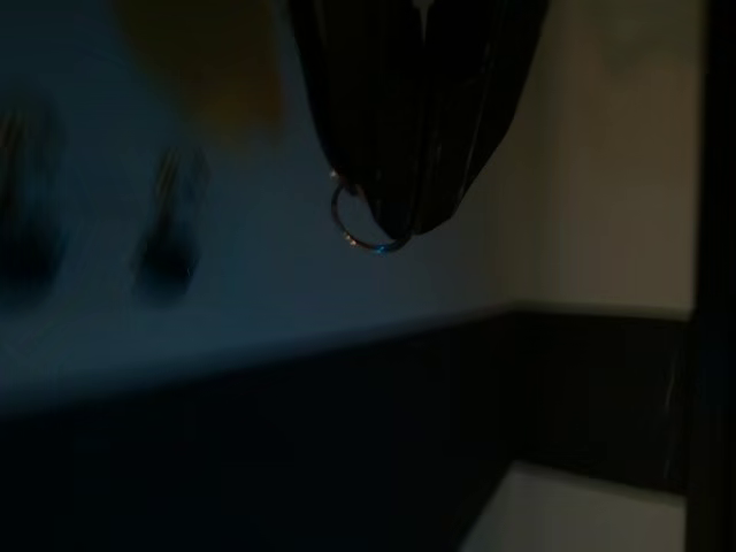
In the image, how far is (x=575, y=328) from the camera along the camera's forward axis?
2.692ft

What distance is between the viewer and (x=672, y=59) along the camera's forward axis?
31.35 inches

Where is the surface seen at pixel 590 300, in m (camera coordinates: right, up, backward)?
(0.391, -0.032, -0.812)

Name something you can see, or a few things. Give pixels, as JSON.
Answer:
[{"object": "small key ring", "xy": [362, 227]}]

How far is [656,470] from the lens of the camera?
792 mm

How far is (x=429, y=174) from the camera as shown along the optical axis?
0.269ft

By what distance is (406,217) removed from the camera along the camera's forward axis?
3.57 inches

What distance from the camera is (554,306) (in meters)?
0.831

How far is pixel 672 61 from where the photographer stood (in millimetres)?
796

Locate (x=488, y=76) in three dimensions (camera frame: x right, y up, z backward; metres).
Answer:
(0.018, 0.032, -0.070)

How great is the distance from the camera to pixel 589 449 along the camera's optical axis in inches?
32.57
